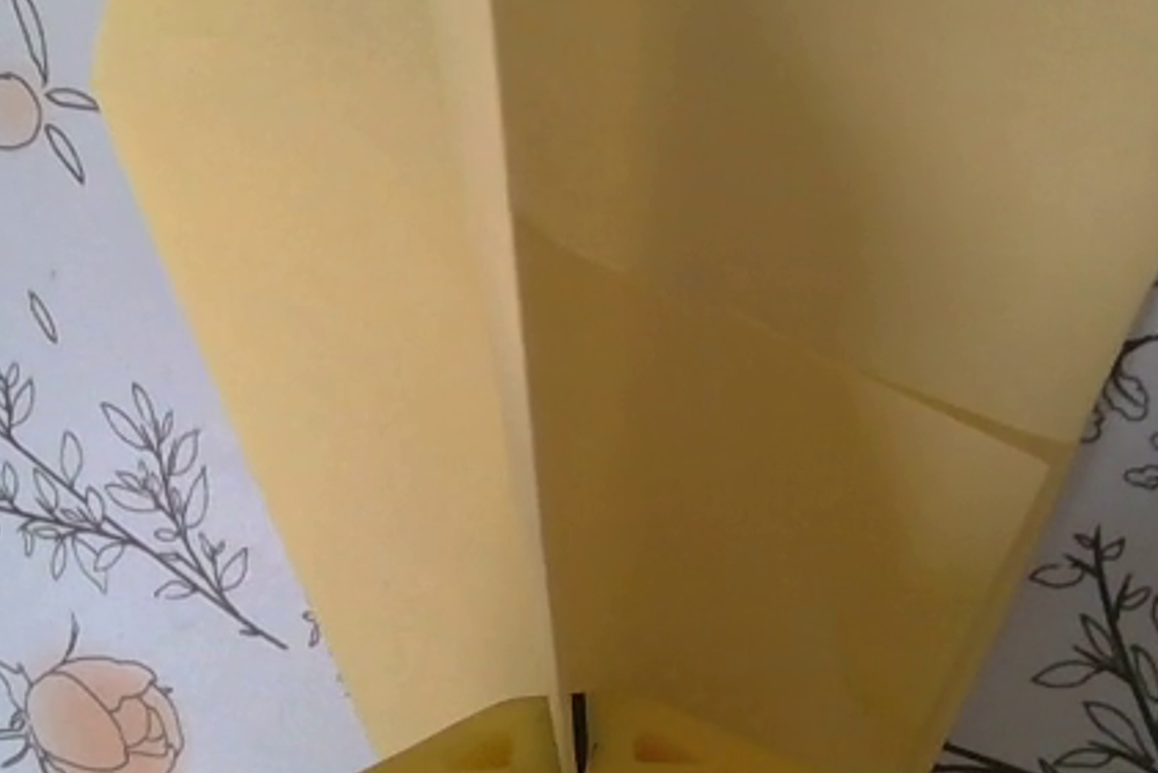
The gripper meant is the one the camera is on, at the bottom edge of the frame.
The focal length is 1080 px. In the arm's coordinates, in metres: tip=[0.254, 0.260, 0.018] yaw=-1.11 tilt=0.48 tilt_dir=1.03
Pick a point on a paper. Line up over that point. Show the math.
Paper: pixel (711, 67)
Going straight down, the gripper lands at: (588, 726)
Offset right in the picture ≈ 0.012 m
Offset up in the picture ≈ 0.059 m
Picture right, in the arm's axes = (cos(yaw), sin(yaw)) = (cos(-1.11), sin(-1.11)) = (0.445, -0.896)
Picture up, in the arm's axes = (-sin(yaw), cos(yaw)) = (0.896, 0.445)
Move = offset right * picture right + offset up * picture up = 0.012 * (0.445, -0.896) + 0.059 * (0.896, 0.445) = (0.058, 0.016) m
New position = tip + move = (0.254, 0.260) + (0.058, 0.016) = (0.312, 0.276) m
Length of the move = sqrt(0.058^2 + 0.016^2) = 0.060 m
Lined up to begin with (within 0.02 m)? 0.060 >= 0.02, so no
